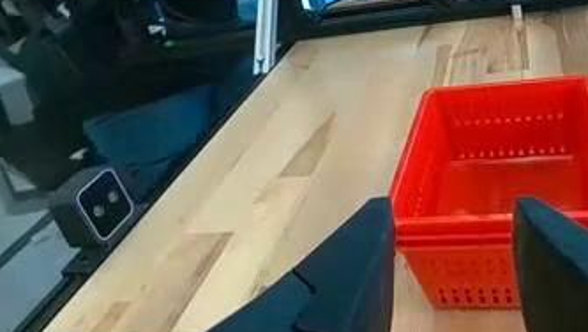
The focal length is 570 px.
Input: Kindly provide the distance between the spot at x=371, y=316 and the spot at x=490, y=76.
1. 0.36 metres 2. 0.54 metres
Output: 2. 0.54 metres
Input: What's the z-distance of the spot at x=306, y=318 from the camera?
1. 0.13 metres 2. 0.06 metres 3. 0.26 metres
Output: 2. 0.06 metres
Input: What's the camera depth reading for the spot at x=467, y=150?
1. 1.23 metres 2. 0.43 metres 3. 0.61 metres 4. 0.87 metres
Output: 2. 0.43 metres
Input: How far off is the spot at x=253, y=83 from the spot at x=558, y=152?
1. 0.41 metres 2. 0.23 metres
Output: 1. 0.41 metres
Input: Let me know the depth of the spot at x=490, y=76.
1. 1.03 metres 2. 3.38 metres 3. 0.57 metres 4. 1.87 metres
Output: 3. 0.57 metres
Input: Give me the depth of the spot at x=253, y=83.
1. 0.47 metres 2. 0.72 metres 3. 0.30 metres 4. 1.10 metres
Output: 2. 0.72 metres
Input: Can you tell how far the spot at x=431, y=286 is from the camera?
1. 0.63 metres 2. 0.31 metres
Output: 2. 0.31 metres
